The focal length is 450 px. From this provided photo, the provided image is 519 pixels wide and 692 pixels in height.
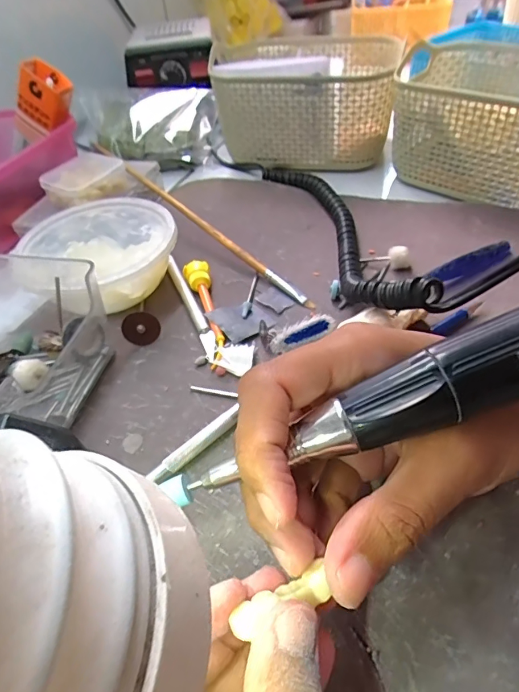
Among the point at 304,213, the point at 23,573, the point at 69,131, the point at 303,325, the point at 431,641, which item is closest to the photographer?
the point at 23,573

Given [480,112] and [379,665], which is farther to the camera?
[480,112]

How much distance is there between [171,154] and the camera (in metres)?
0.44

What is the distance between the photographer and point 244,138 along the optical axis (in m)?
0.43

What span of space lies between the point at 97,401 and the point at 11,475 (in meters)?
0.20

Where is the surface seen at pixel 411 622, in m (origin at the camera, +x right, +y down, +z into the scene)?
(0.057, 0.103, 0.169)

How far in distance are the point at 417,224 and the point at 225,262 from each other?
15.2 centimetres

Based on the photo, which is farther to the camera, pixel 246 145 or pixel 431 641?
pixel 246 145

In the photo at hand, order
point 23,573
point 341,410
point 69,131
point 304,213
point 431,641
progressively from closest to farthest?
point 23,573 → point 341,410 → point 431,641 → point 304,213 → point 69,131

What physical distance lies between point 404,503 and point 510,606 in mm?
80

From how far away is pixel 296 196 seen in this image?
40.0 centimetres

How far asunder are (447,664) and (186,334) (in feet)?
0.69

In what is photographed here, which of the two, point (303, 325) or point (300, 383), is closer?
point (300, 383)

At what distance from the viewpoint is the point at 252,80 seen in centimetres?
38.3

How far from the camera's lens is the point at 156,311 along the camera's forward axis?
12.11 inches

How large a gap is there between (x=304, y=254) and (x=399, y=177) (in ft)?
0.45

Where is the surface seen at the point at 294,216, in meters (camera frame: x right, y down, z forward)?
(0.029, -0.108, 0.378)

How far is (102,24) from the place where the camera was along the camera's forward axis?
0.56m

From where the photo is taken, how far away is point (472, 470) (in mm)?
143

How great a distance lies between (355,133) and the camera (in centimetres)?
39.3

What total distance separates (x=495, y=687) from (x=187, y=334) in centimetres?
22.2

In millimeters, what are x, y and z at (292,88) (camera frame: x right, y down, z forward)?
(27, -215, 379)

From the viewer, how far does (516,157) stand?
1.055 ft
